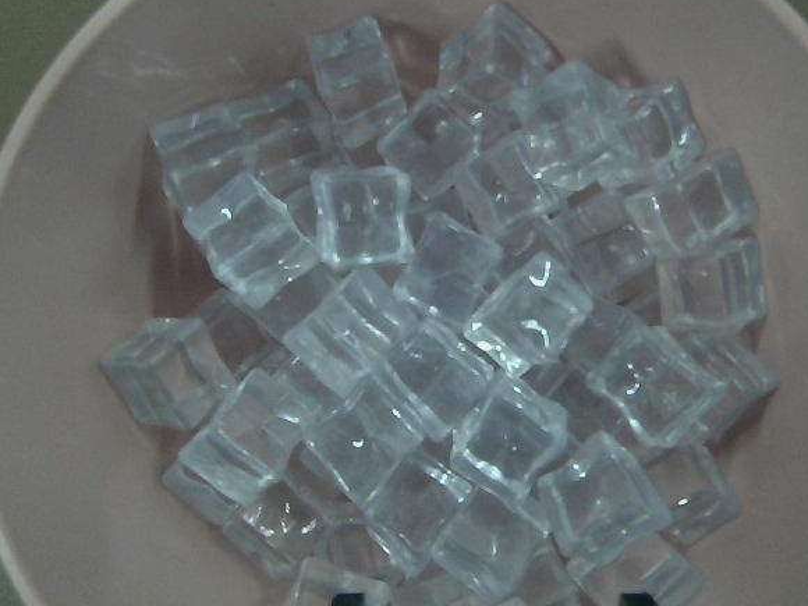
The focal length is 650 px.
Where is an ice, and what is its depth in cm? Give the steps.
Pixel: (169, 372)
Edges: (140, 328), (201, 420)
Size in pixels = sqrt((201 - 140)^2 + (420 - 328)^2) = 110 px
Actual size ≈ 2.9 cm
Depth = focal length * actual size / size in pixels = 650 * 2.9 / 110 = 17.1 cm
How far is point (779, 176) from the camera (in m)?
0.155
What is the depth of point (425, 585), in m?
0.173
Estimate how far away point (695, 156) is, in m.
0.164
